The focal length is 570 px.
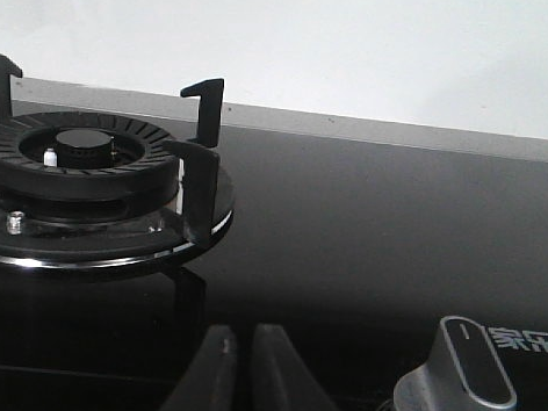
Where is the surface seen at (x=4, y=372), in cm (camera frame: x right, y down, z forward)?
(-9.4, 5.8, 19.7)

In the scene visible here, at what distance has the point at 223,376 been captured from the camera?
9.0cm

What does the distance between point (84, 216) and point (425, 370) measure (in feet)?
0.566

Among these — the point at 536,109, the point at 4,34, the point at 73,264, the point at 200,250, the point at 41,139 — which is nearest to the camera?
the point at 73,264

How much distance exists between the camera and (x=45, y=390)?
192 mm

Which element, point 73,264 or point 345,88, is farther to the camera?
point 345,88

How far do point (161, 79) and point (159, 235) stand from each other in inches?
12.86

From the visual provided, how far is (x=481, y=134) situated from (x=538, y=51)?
9.3cm

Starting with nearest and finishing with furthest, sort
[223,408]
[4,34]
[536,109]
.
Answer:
[223,408] < [4,34] < [536,109]

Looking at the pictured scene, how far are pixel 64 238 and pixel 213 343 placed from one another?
0.618 ft

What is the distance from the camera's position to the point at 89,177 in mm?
276

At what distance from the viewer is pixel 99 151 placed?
1.021 feet

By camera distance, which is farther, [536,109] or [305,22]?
[536,109]

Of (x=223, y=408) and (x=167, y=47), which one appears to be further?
(x=167, y=47)

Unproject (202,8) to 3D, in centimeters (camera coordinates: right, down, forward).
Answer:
(-6.8, -18.7, 54.2)

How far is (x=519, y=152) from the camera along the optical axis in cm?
56.1

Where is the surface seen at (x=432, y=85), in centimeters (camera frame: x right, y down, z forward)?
(16.0, -12.1, 58.9)

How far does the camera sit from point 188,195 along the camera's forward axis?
270mm

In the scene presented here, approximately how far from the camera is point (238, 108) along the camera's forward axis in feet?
1.874

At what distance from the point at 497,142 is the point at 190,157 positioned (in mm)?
421

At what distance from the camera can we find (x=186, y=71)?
1.857ft

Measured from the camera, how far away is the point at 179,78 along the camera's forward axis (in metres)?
0.569
